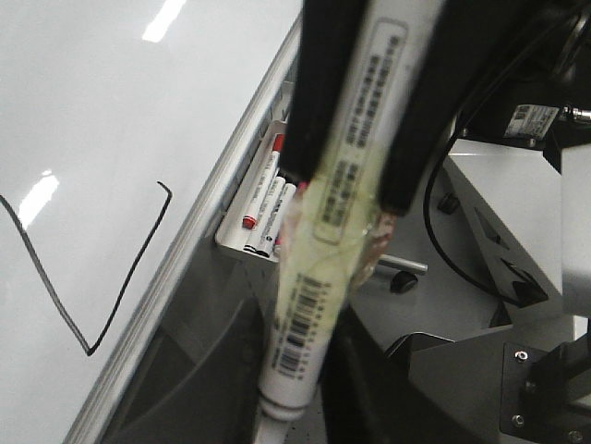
Compared to the spot at pixel [304, 339], how much farther from the lens is the spot at pixel [80, 155]?
It's 21.4 cm deeper.
Depth reading at the spot at pixel [62, 113]?
The camera is 30.7 cm from the spot at pixel [62, 113].
Please tell me whether the spot at pixel [556, 391] or the spot at pixel [20, 291] is farther from the camera.
The farther one is the spot at pixel [556, 391].
What's the distance from my viewpoint to the spot at pixel [550, 418]?
32.9 cm or so.
What's the camera depth reading for the spot at pixel [96, 128]?
It's about 32.1 cm away.
